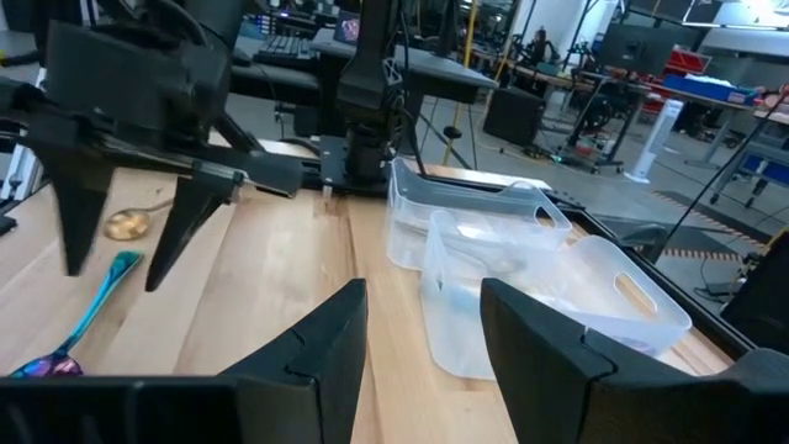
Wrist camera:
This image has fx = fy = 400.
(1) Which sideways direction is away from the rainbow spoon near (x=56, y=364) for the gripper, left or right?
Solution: Right.
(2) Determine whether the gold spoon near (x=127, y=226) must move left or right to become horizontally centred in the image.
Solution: Right.
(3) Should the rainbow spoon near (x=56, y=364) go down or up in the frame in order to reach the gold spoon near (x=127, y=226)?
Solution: Up.
